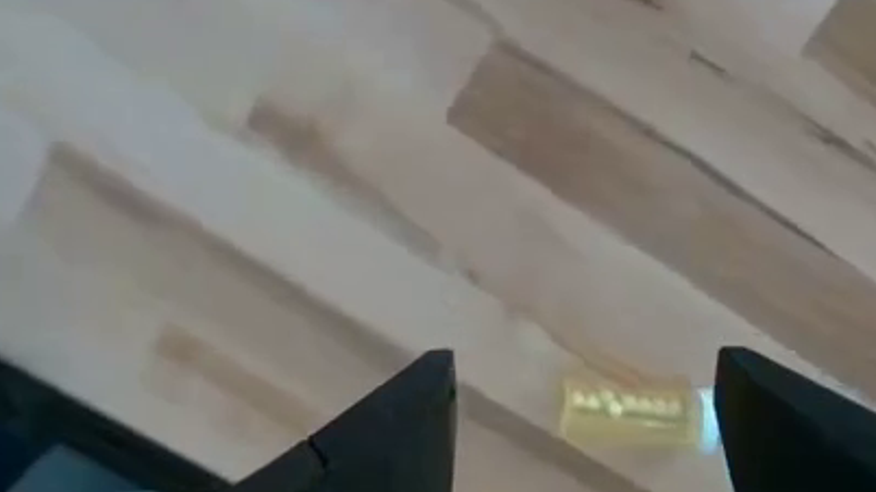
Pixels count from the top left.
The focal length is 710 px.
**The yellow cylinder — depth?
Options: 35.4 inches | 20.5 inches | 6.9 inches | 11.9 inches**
11.9 inches

